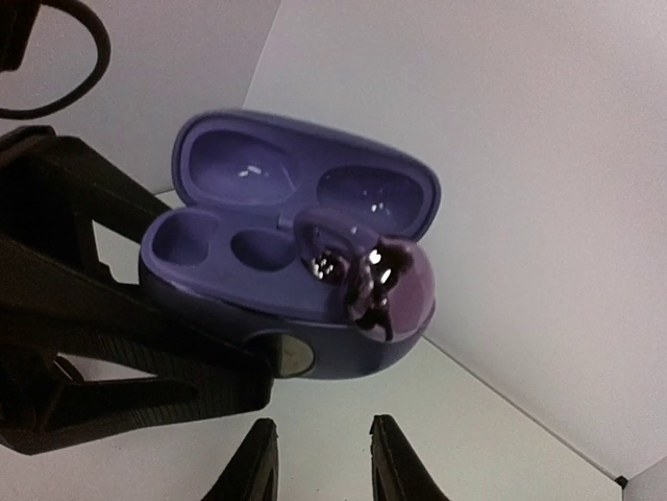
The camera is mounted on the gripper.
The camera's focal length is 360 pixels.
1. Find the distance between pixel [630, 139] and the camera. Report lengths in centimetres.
Approximately 35 cm.
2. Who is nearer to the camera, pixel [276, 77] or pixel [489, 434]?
That would be pixel [489, 434].
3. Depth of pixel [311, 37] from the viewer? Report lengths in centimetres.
I'd estimate 56 cm.
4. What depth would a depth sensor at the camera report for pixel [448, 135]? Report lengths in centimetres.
I'd estimate 50 cm.
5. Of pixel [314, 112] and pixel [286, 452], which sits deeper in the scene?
I think pixel [314, 112].
